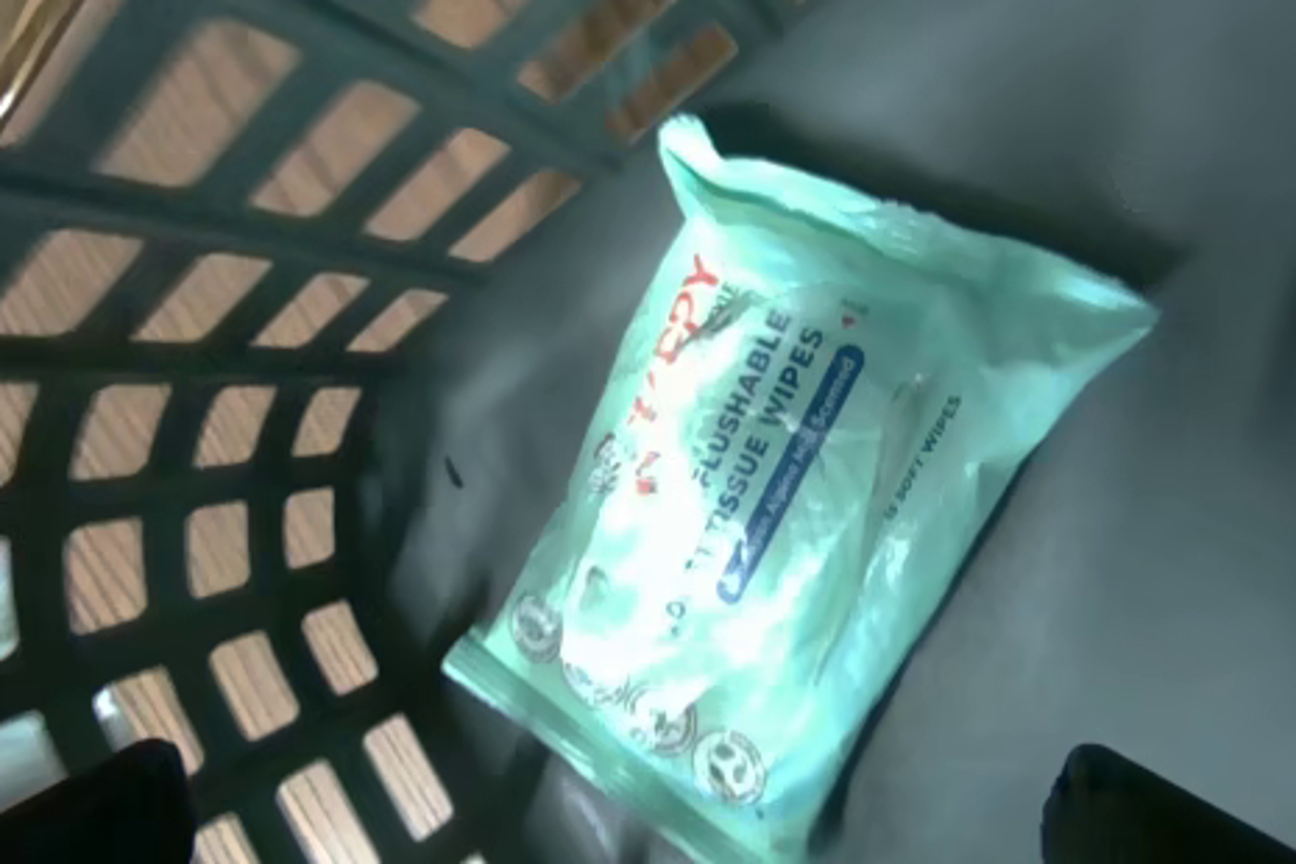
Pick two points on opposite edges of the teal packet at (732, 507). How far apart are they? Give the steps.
Actual size ≈ 12.2 cm
Endpoints: (574, 764), (916, 211)
Size in the image = √((916 − 574)² + (764 − 211)²) = 650 px
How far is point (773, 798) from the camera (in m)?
0.160
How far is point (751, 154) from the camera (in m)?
0.168
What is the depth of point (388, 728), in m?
0.198
